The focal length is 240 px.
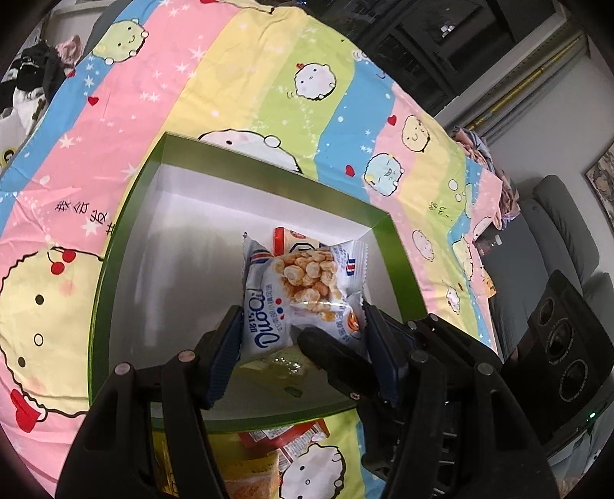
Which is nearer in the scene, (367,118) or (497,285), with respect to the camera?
(367,118)

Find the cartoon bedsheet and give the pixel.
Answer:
[238,76]

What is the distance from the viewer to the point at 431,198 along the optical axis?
1.760 ft

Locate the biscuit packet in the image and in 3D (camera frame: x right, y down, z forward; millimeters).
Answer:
(295, 284), at (-5, 15, 103)

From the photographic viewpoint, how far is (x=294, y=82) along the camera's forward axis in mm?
304

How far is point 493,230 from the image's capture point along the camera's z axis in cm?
67.5

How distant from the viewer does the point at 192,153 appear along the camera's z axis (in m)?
0.168

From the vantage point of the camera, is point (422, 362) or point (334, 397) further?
point (334, 397)

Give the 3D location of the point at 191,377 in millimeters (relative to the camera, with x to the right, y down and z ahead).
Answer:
(-39, 43, 64)

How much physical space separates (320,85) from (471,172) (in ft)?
1.934

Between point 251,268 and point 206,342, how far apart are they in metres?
0.044

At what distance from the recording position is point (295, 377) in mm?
161

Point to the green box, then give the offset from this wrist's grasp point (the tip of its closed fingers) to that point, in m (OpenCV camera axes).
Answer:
(398, 265), offset (0.106, -0.018, 0.128)

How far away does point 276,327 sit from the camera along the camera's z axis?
0.097 metres

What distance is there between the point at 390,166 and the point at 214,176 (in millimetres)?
393

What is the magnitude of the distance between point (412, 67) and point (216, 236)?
134.4 centimetres

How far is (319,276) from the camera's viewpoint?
0.106 m

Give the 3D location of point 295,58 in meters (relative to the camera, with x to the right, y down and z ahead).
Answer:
(-0.019, -0.305, 0.281)

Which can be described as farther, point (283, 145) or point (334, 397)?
point (283, 145)

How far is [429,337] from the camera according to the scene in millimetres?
119
